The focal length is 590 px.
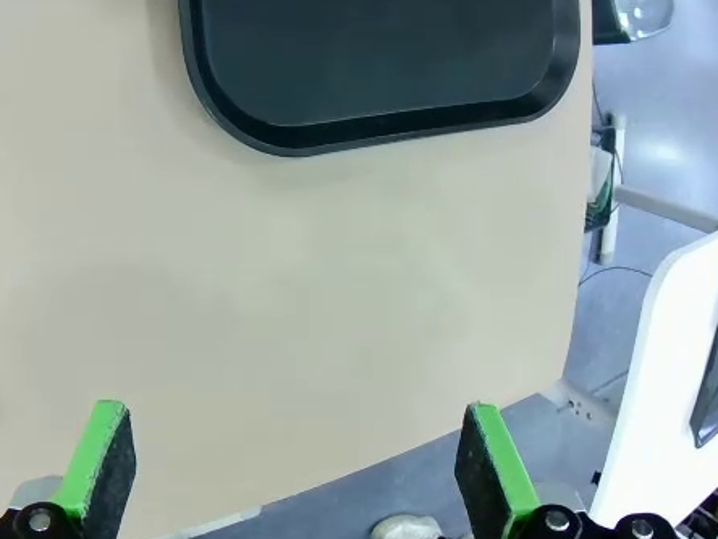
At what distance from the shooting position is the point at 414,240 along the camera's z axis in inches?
14.35

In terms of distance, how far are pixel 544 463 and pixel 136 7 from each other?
2.362 m

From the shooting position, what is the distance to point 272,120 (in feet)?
0.947

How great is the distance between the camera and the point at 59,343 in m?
0.274

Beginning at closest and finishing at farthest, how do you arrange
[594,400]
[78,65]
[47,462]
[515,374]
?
[78,65]
[47,462]
[515,374]
[594,400]

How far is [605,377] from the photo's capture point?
7.279 ft

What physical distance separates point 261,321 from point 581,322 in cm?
187.2

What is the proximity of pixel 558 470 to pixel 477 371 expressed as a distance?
7.161 ft

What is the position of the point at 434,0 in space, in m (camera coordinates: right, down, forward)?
(0.046, -0.154, 0.311)

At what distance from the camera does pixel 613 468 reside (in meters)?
0.647

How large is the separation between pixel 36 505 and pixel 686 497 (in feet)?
3.525

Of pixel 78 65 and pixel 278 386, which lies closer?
pixel 78 65

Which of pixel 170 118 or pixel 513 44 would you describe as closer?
pixel 170 118

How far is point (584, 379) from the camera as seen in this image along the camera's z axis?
7.013 feet

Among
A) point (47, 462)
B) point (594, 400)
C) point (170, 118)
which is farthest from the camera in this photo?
point (594, 400)

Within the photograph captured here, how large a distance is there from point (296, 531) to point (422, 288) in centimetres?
147.4

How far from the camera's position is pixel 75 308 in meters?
0.273

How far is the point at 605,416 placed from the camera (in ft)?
2.520

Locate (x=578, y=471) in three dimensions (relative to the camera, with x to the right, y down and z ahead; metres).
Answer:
(1.011, 0.915, 2.430)

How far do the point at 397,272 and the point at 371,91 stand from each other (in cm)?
11.5

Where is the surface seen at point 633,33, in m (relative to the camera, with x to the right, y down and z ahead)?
(0.568, -0.468, 1.030)

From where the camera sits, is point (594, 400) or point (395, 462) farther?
point (395, 462)

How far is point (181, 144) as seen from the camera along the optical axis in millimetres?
274
